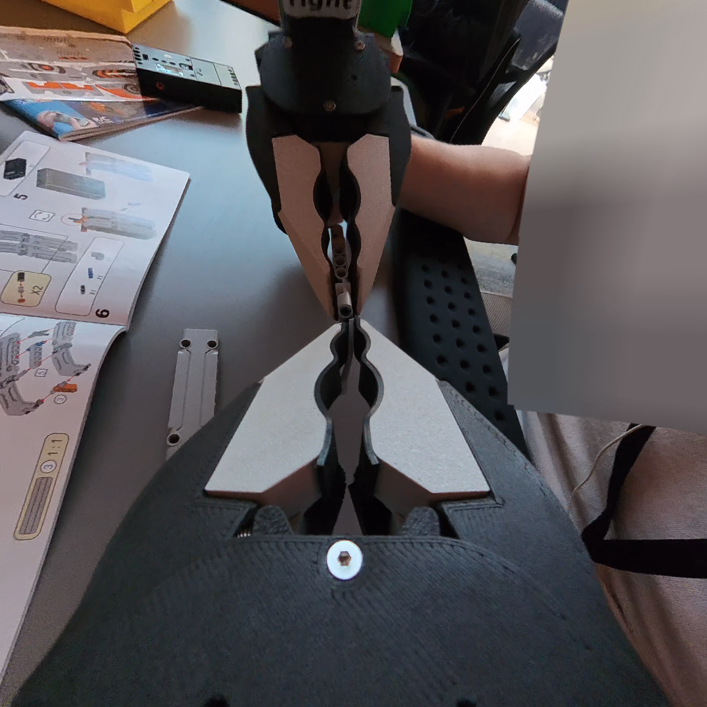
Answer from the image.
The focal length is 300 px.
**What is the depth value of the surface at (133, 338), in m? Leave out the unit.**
0.198

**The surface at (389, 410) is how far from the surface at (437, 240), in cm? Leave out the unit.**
30.1

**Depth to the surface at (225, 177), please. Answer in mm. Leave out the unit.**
305

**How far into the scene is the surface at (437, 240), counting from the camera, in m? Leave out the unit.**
0.336

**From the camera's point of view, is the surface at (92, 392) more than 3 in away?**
Yes.

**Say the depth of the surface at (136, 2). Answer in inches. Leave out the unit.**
14.0

